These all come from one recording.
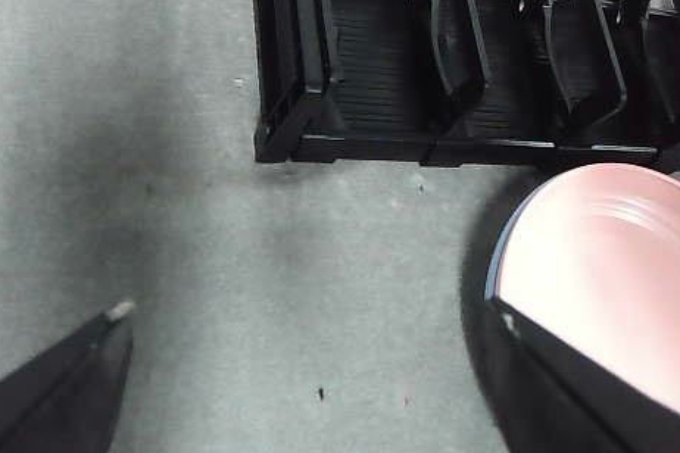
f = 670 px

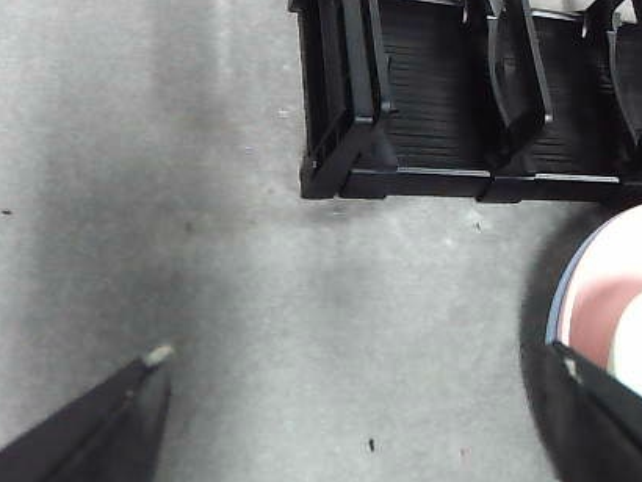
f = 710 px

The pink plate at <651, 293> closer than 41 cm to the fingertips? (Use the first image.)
yes

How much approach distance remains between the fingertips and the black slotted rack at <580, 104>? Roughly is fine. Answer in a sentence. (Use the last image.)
The approach-axis offset between the TCP and the black slotted rack at <580, 104> is 29 cm.

